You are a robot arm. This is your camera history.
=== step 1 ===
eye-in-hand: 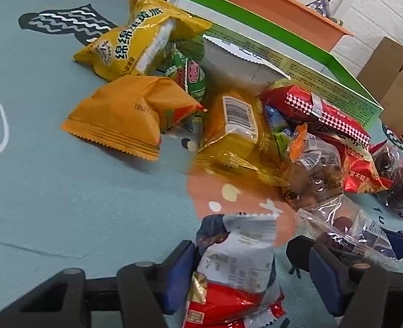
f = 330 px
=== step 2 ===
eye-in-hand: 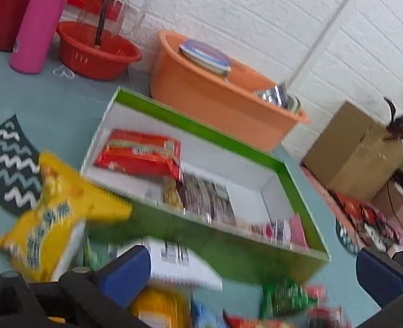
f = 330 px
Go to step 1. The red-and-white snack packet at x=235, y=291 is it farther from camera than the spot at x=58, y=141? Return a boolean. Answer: False
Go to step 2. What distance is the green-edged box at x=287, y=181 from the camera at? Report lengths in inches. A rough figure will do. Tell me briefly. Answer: Its depth is about 18 inches.
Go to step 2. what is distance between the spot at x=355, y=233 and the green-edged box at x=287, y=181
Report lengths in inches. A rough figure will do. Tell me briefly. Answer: It comes to 17 inches.
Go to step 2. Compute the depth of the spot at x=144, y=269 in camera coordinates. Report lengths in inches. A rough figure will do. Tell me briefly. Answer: It's roughly 5 inches from the lens.
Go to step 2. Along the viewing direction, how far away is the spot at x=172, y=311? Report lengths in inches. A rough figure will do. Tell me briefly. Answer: The spot at x=172, y=311 sits about 9 inches away.
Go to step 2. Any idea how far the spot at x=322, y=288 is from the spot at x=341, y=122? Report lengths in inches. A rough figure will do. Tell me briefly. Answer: Straight line: 26 inches.
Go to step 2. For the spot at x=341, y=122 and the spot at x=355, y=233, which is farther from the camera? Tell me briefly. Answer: That's the spot at x=341, y=122.
